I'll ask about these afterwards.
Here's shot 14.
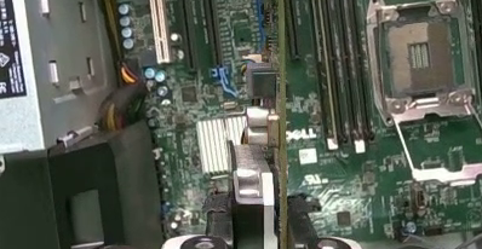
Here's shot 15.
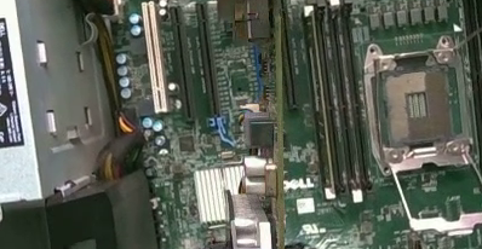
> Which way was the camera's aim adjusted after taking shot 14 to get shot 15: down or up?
Up
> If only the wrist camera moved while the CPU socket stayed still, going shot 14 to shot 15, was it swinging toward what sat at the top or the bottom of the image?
The top
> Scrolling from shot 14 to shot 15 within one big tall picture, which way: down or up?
Up
